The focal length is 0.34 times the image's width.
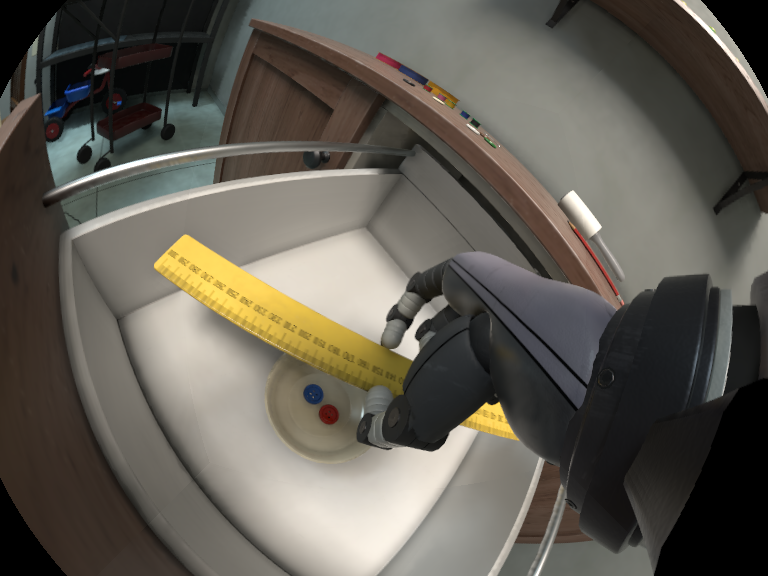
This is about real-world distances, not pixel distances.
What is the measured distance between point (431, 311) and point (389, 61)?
661mm

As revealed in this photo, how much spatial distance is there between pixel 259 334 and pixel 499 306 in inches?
4.73

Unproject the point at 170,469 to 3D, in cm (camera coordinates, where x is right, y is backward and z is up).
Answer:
(-14.9, -10.3, -12.7)

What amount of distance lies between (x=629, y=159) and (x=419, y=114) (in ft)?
2.02

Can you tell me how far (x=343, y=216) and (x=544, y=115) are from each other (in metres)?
0.60

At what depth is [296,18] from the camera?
2.441 feet

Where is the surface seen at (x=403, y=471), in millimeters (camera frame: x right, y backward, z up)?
(22, -240, -207)

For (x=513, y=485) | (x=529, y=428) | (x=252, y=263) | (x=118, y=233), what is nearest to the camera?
(x=529, y=428)

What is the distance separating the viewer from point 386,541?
0.586ft

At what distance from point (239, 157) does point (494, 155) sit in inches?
22.13

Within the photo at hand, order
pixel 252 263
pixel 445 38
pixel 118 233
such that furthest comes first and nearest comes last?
1. pixel 445 38
2. pixel 252 263
3. pixel 118 233

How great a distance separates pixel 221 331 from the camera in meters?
0.23

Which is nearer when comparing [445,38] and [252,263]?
[252,263]

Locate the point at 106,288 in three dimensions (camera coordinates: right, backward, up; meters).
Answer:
(-0.240, -0.130, 0.000)

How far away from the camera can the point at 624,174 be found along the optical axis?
40.1 cm

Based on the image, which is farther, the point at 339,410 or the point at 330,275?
the point at 330,275

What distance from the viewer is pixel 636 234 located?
430 millimetres

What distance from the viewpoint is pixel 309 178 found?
0.24 meters

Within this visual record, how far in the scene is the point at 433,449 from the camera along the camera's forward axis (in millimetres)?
88

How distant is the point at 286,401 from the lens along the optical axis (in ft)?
0.72

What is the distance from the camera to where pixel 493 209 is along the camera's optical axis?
0.65 meters

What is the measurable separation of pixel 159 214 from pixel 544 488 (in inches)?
24.87

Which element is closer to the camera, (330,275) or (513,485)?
(513,485)
